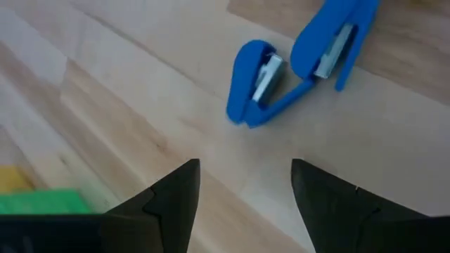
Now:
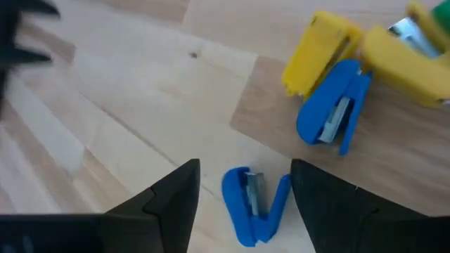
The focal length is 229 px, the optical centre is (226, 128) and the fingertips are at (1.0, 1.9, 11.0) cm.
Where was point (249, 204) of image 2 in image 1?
[255, 86]
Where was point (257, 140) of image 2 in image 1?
[260, 24]
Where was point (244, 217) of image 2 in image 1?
[243, 95]
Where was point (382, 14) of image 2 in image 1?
out of view
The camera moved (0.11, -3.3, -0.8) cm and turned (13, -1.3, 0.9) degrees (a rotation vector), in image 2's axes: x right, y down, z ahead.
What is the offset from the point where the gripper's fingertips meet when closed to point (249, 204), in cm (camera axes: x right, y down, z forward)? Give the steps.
In image 1: (255, 86)
Lens distortion: small
With the camera's turn undone = (255, 86) rotated by (-13, 1.3, -0.9) degrees = (260, 138)
Shift in y = 138 − 204 = -66 px
Pixels from centre = 138 − 128 = 10 px
Depth = (focal length × move down − pixels from centre × move ahead) ÷ shift = (229 × (-3.3) − 10 × (-0.8)) ÷ (-66) = (-755.7 − (-8)) ÷ (-66) = -747.7 ÷ (-66) = 11.3 cm
Right of the camera = (x − centre x) × depth ÷ focal length = (249 − 226) × 11.3 ÷ 229 = 1.1 cm
Down from the camera = (y − centre y) × depth ÷ focal length = (204 − 128) × 11.3 ÷ 229 = 3.8 cm
From the fingertips = (right, down, depth) − fingertips = (1.1, 3.8, 11.3) − (1.0, 1.9, 11.0) = (0.1, 1.9, 0.3) cm
Between the fingers? no
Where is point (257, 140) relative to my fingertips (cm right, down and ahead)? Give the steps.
In image 1: (260, 24)
Lens distortion: small
With the camera's turn undone = (260, 24) rotated by (-13, 1.3, -0.9) degrees = (262, 81)
Shift in y = 81 − 140 = -59 px
Pixels from centre = 81 − 128 = -47 px
Depth = (focal length × move down − pixels from centre × move ahead) ÷ shift = (229 × (-3.3) − (-47) × (-0.8)) ÷ (-59) = (-755.7 − 37.6) ÷ (-59) = -793.3 ÷ (-59) = 13.4 cm
Right of the camera = (x − centre x) × depth ÷ focal length = (257 − 226) × 13.4 ÷ 229 = 1.8 cm
Down from the camera = (y − centre y) × depth ÷ focal length = (140 − 128) × 13.4 ÷ 229 = 0.7 cm
From the fingertips = (right, down, depth) − fingertips = (1.8, 0.7, 13.4) − (1.0, 1.9, 11.0) = (0.8, -1.2, 2.4) cm
Between the fingers? no
